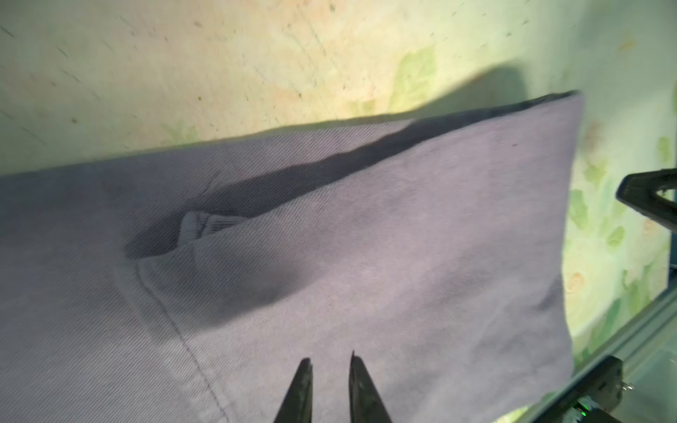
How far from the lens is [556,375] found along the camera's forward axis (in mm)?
229

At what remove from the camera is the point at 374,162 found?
0.489ft

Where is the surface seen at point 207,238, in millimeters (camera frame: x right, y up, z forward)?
(-60, -6, 115)

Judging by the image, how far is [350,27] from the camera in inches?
5.50

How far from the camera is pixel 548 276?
19.5 cm

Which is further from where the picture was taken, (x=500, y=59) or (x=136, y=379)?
(x=500, y=59)

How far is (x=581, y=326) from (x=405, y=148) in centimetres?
34.5

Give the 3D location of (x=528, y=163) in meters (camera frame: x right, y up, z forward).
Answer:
(0.138, 0.040, 0.167)

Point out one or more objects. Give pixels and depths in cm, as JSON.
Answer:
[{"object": "cloth", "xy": [366, 238], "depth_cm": 13.4}]

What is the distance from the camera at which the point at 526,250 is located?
0.178 metres

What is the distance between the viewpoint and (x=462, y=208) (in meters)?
0.154

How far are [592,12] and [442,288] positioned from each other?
0.276 metres

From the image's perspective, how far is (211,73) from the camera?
11.9 centimetres

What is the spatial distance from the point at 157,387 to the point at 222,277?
69 millimetres

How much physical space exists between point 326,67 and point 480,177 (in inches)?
4.60

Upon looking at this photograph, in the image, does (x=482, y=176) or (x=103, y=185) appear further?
(x=482, y=176)

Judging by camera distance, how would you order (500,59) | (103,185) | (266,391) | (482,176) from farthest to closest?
(500,59) → (482,176) → (266,391) → (103,185)

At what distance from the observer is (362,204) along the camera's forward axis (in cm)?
13.3
